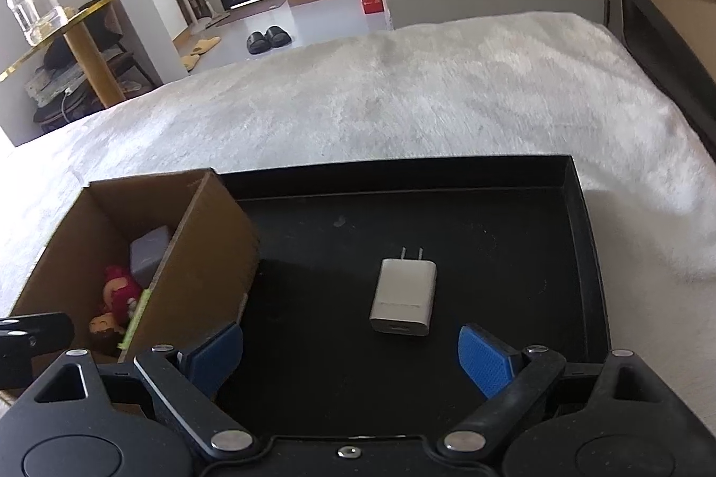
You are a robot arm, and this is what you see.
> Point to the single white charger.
x=404, y=297
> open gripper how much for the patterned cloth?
This image doesn't seem to have a patterned cloth in it.
